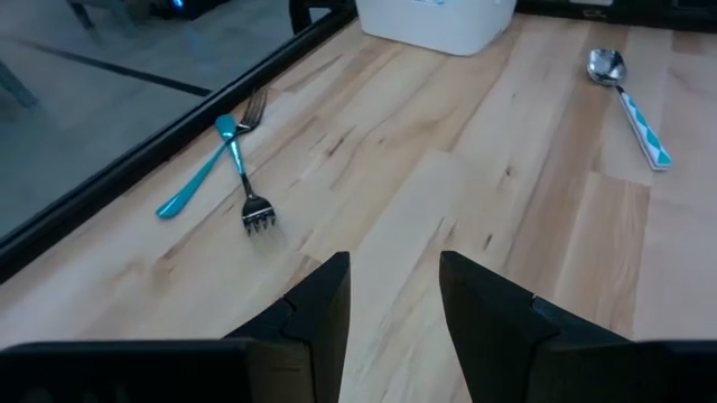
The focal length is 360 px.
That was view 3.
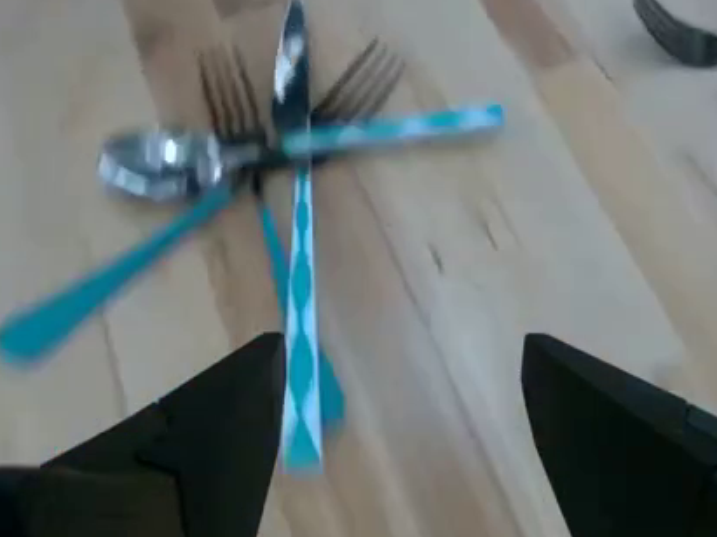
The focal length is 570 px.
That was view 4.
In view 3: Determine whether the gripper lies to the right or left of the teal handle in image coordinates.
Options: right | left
right
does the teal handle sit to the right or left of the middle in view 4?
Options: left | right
left
